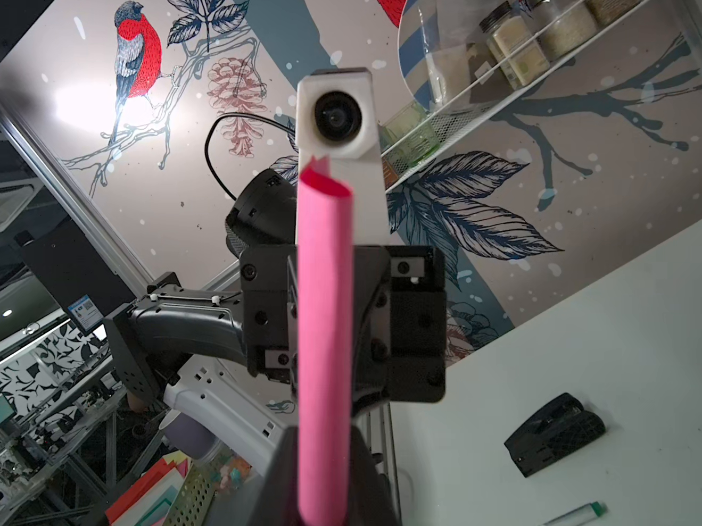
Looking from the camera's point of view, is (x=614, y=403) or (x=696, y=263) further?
(x=696, y=263)

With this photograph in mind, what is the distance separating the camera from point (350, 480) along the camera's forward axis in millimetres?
76

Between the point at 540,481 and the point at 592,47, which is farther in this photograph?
the point at 592,47

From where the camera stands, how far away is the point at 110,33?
600 millimetres

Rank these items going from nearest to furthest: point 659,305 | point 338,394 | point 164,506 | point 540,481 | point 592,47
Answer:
point 338,394, point 540,481, point 659,305, point 592,47, point 164,506

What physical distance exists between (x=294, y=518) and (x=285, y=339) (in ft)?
0.382

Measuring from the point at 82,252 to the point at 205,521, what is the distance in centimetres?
61.1

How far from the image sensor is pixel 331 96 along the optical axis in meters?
0.152

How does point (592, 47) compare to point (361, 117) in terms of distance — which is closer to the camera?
point (361, 117)

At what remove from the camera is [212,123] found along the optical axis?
651 millimetres

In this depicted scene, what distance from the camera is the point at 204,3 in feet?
1.944

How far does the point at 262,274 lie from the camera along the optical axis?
173 millimetres

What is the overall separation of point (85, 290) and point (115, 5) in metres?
0.560

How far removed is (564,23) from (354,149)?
1.714 ft

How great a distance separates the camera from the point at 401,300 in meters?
0.179

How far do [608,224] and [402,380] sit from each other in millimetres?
683

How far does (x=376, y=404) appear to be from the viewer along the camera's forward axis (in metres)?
0.159

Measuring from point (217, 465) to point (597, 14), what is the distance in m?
1.024

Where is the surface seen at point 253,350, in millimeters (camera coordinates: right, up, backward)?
(-52, -42, -188)

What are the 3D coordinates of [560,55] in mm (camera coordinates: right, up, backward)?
(296, 277, -524)

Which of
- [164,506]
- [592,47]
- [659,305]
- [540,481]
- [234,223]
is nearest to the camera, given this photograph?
[234,223]

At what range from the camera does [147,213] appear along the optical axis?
0.699 m

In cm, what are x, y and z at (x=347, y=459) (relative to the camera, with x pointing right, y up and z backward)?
(-0.1, -3.4, -6.9)
